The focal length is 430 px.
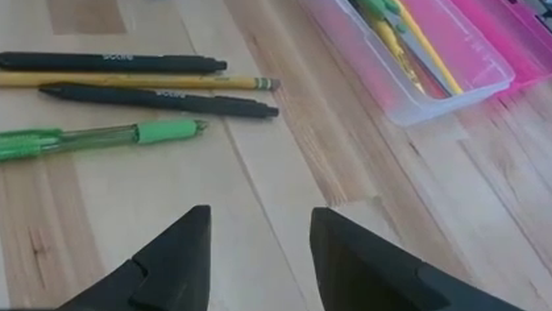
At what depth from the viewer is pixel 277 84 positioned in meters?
0.309

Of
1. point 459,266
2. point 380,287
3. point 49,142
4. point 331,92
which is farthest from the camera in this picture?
point 331,92

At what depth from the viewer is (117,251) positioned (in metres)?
0.196

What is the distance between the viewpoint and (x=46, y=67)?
8.91 inches

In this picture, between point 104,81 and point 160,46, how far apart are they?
54mm

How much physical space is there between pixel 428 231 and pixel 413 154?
0.063 m

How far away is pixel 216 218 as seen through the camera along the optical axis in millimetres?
230

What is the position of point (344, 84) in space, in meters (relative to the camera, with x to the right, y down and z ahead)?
(0.053, -0.055, 0.345)

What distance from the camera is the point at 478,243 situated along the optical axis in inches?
12.37

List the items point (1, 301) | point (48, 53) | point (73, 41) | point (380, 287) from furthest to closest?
point (73, 41) → point (48, 53) → point (1, 301) → point (380, 287)

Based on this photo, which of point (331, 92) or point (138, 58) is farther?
point (331, 92)

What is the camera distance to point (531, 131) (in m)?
0.434

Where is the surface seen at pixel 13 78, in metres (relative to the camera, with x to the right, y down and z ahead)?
(-0.140, -0.041, 0.213)

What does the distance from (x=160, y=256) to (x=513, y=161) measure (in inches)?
15.22

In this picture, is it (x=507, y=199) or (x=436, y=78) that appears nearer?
(x=507, y=199)

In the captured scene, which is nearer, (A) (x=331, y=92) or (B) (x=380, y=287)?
(B) (x=380, y=287)

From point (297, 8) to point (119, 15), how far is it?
0.161m

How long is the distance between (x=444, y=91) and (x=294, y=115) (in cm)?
15.8

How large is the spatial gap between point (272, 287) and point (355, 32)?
210mm

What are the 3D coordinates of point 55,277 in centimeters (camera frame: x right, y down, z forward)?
(-9.6, 5.4, 17.8)

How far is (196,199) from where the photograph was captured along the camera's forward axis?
23.1 cm

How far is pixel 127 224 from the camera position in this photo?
0.673ft

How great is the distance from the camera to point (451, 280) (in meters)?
0.072
